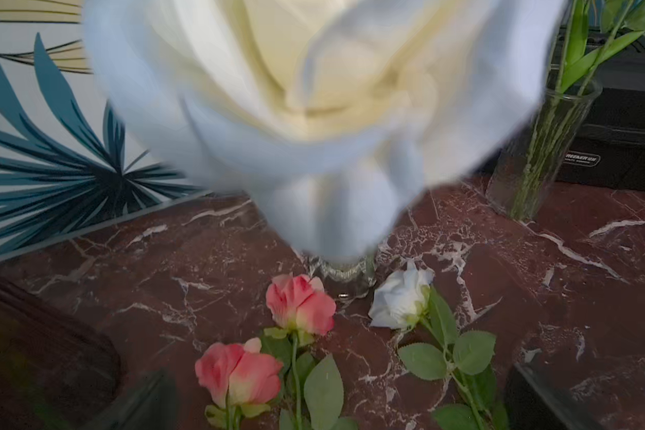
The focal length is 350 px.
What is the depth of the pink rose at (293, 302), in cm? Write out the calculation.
Real span ~ 7.8 cm
Edges: (266, 298), (335, 308)
Span in pixels = sqrt((335 - 266)**2 + (308 - 298)**2) = 70 px
Depth = focal length * real span / span in pixels = 350 * 7.8 / 70 = 39.0 cm
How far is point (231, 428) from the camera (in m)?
0.315
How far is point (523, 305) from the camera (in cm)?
43.2
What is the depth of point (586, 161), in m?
0.542
